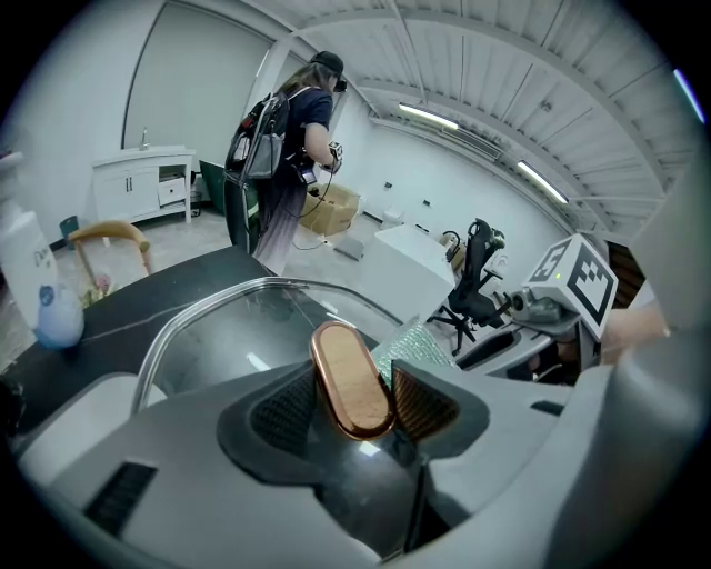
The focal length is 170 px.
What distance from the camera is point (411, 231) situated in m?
2.113

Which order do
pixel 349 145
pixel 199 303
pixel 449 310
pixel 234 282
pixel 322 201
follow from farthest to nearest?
pixel 349 145 > pixel 322 201 > pixel 449 310 > pixel 234 282 > pixel 199 303

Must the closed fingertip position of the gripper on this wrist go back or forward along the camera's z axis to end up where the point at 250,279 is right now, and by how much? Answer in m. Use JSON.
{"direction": "forward", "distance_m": 0.096}

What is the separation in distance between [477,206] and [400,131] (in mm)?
2810

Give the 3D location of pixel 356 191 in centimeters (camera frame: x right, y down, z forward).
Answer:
(8.8, -267.3, 464.2)

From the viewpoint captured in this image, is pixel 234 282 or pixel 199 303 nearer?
pixel 199 303

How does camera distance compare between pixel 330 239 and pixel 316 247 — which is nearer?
pixel 316 247

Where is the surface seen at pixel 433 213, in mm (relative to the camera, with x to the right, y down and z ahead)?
(2117, -1767, 3970)

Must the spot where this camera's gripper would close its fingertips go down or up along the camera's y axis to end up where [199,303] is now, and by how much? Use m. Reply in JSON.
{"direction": "up", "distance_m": 0.028}

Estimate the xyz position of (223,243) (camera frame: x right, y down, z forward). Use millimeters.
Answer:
(-1278, -368, 1395)

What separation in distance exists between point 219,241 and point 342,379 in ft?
6.290

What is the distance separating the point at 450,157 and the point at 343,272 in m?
4.195

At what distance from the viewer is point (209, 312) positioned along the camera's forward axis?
0.142 metres

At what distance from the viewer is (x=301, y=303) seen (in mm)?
205

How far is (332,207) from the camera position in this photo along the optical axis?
2.170m

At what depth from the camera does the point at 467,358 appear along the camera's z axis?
0.490ft

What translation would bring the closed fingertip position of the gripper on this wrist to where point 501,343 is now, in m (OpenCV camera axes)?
(0.151, 0.014, 0.028)

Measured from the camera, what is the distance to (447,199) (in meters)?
3.700

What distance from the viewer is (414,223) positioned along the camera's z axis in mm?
4275

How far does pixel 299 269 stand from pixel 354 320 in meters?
0.720

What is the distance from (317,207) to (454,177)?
362.9 cm

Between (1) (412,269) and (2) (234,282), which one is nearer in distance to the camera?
(2) (234,282)

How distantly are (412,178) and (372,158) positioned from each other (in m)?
1.286

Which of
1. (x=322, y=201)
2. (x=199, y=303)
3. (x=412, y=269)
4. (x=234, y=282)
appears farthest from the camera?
(x=322, y=201)

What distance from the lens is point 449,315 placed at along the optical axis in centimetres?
176.4

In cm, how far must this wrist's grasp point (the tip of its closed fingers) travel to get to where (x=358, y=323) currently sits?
122.3

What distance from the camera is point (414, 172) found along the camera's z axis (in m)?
3.796
